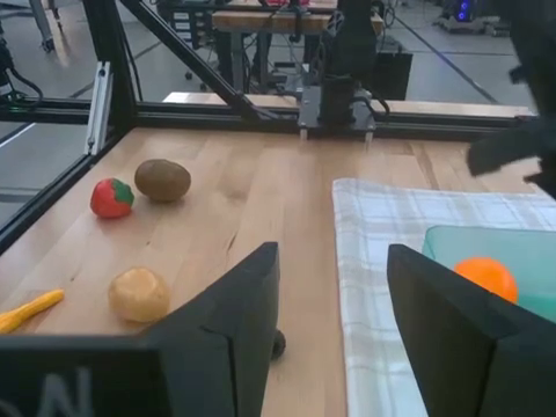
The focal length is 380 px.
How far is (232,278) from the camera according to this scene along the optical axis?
0.082 metres

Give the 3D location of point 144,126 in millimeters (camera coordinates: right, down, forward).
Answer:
(-228, -140, 650)

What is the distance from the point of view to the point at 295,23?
1.674 meters

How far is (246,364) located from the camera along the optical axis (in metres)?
0.076

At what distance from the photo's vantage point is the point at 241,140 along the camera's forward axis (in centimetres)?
60.9

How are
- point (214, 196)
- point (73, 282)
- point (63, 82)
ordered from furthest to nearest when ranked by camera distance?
point (63, 82) > point (214, 196) > point (73, 282)

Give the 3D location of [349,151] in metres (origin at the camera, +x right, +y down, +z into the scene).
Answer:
(0.111, -0.089, 0.578)

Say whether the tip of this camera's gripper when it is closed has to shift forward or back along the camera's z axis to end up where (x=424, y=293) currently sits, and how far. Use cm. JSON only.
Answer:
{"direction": "back", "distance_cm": 2.8}

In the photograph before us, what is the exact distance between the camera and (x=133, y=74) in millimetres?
634

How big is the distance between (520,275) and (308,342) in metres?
0.198

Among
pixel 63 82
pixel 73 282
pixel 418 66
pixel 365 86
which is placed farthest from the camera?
pixel 418 66

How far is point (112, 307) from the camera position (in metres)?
0.308

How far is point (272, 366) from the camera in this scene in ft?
0.939

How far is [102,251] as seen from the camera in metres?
0.392

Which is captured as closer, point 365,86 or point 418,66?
point 365,86

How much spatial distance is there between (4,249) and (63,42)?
4320 mm

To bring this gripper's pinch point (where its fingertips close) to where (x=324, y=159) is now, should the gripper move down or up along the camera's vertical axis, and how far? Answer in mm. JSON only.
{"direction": "up", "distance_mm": 91}

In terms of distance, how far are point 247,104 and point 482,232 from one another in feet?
1.410

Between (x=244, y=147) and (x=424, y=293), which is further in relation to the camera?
(x=244, y=147)

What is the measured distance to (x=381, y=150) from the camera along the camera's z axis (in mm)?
581

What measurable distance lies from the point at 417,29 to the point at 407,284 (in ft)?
17.350

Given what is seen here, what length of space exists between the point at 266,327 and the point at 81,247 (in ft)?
1.200

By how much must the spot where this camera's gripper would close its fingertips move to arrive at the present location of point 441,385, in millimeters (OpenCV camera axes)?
(18, 19, -34)

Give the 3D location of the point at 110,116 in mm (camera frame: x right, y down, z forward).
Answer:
(-273, -151, 622)

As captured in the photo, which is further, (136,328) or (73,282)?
(73,282)

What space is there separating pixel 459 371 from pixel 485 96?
3.612 meters

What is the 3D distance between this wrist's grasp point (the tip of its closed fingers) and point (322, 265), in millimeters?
269
